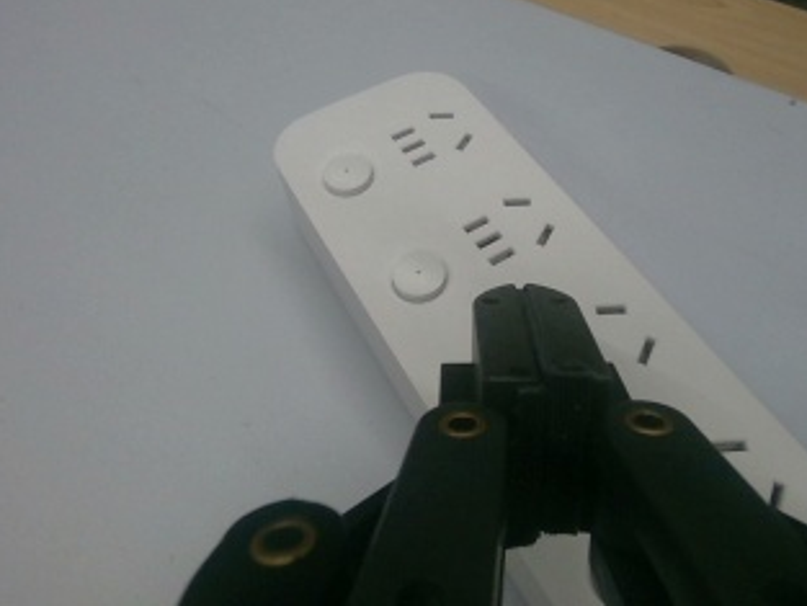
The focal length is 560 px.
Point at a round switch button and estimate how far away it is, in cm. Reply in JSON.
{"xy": [418, 274], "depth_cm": 14.7}
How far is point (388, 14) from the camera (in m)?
0.256
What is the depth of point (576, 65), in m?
0.238
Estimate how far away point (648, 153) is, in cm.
21.3
